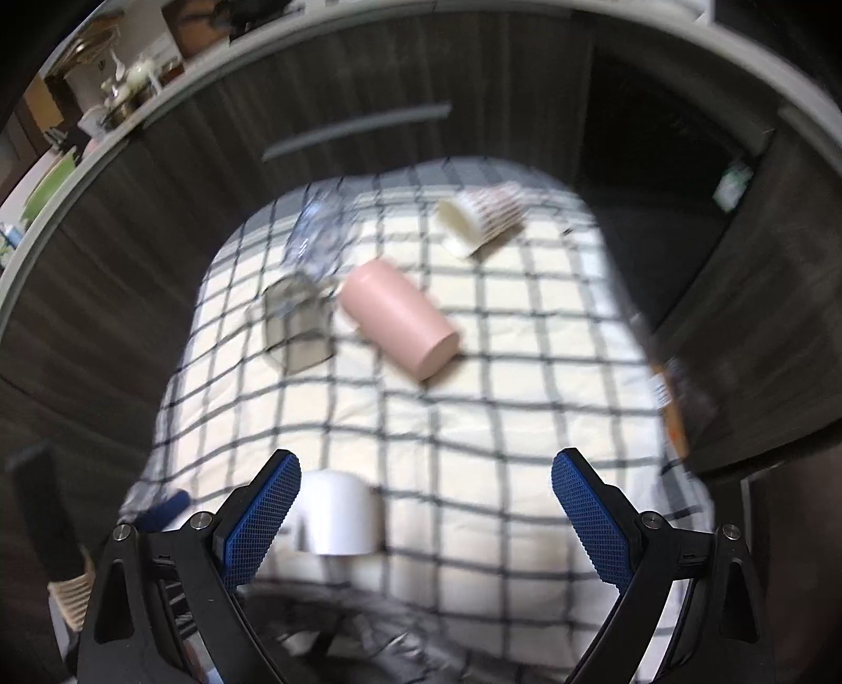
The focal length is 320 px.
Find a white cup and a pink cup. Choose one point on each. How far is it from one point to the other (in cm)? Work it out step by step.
White cup: pixel (472, 217), depth ≈ 30.8 cm
Pink cup: pixel (396, 317), depth ≈ 26.9 cm
Difference across the image ≈ 13.2 cm
Depth difference = 30.8 - 26.9 = 3.9 cm
Total distance = √(difference across the image² + depth difference²) = √(13.2² + 3.9²) = 13.8 cm
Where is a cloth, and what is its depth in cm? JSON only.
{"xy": [483, 552], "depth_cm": 23.0}
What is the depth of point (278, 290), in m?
0.318
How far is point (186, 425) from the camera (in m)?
0.323
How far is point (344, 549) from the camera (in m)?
0.206
